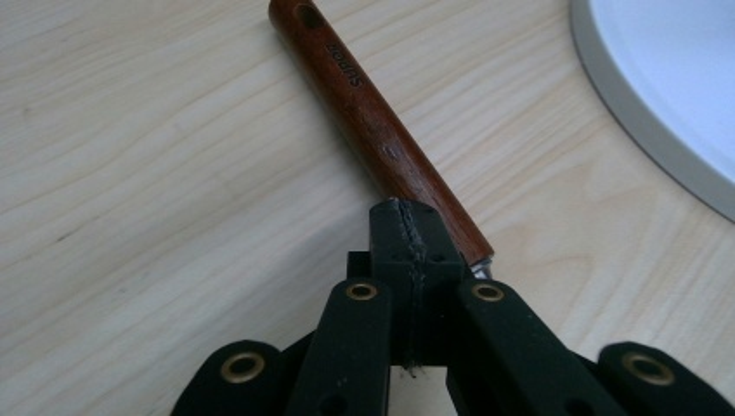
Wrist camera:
1. How far back from the lens is the spot at pixel (x=175, y=359)?
10.3 cm, roughly.
2. Estimate the camera's range to the spot at pixel (x=354, y=241).
Its depth is about 12.0 cm.
3. For the spot at pixel (x=52, y=111) and the spot at pixel (x=156, y=390), which is farther from the camera?
The more distant is the spot at pixel (x=52, y=111).
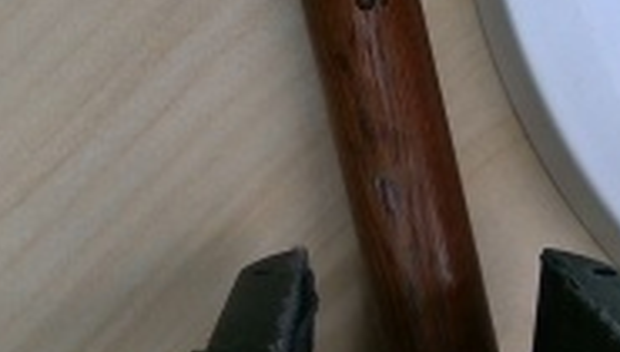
4. How far back from the lens is the spot at pixel (x=35, y=209)?
12.5 cm, roughly.
5. Estimate the camera's range to the spot at pixel (x=226, y=88).
Its depth is about 12.5 cm.
6. For the spot at pixel (x=434, y=323) and the spot at pixel (x=58, y=62), which is farther from the camera?
The more distant is the spot at pixel (x=58, y=62).
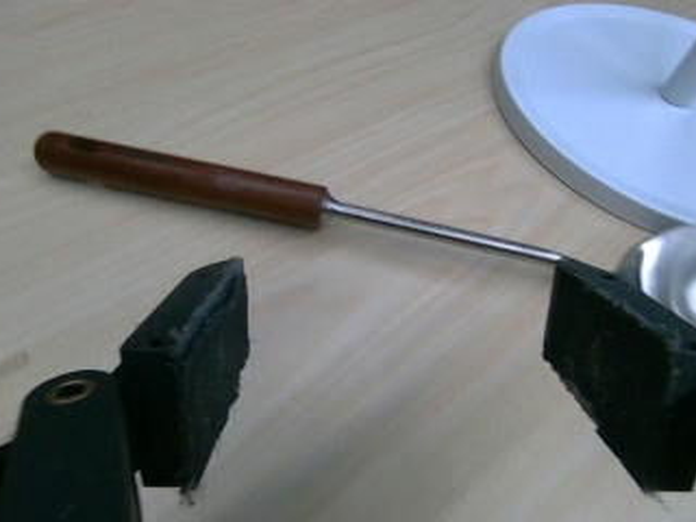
7. How far back from the lens is the spot at pixel (x=312, y=429)?
15.8 cm, roughly.
8. Estimate the camera's range to the spot at pixel (x=181, y=259).
Its depth is about 19.1 cm.
9. For the spot at pixel (x=594, y=144) and the spot at pixel (x=657, y=353), which is farther from the camera?
The more distant is the spot at pixel (x=594, y=144).
